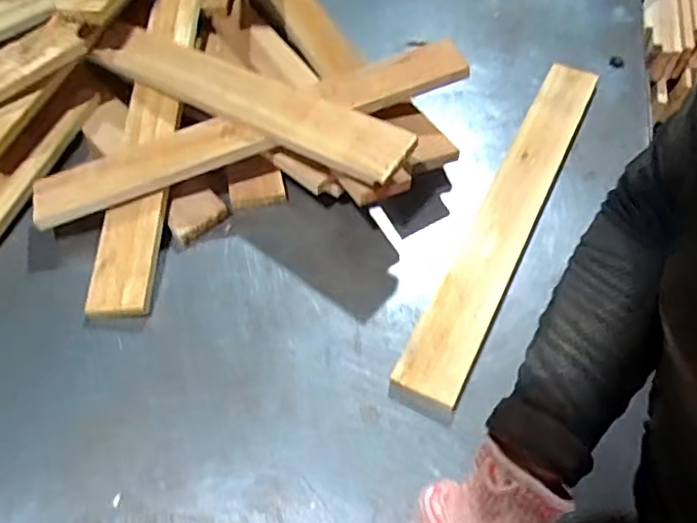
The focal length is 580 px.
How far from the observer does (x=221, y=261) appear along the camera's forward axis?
60.0 cm

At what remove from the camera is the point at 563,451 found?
1.088ft

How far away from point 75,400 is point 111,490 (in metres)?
0.095

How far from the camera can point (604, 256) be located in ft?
1.138

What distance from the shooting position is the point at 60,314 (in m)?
0.576

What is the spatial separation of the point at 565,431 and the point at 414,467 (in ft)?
0.568

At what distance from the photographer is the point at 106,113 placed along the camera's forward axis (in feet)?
2.317

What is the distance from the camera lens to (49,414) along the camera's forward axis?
1.674ft

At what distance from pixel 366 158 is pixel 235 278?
0.181 m

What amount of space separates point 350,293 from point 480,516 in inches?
10.91

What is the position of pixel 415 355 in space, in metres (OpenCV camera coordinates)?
(0.060, 0.084, 0.518)

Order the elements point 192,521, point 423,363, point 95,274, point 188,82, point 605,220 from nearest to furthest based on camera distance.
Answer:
point 605,220 → point 192,521 → point 423,363 → point 95,274 → point 188,82

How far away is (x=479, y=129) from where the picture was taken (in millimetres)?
700

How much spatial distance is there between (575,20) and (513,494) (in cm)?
73.7

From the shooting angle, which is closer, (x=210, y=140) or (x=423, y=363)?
(x=423, y=363)

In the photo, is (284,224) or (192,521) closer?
(192,521)

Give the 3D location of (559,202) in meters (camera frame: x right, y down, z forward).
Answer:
(0.223, -0.063, 0.617)

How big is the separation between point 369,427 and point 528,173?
13.08 inches

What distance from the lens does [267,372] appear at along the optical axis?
0.531m

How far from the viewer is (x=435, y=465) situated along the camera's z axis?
475 millimetres

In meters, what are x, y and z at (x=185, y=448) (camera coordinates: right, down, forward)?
(-0.136, 0.156, 0.488)

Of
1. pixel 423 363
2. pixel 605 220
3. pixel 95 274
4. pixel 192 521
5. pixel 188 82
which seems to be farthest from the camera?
pixel 188 82

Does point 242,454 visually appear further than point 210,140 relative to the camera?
No
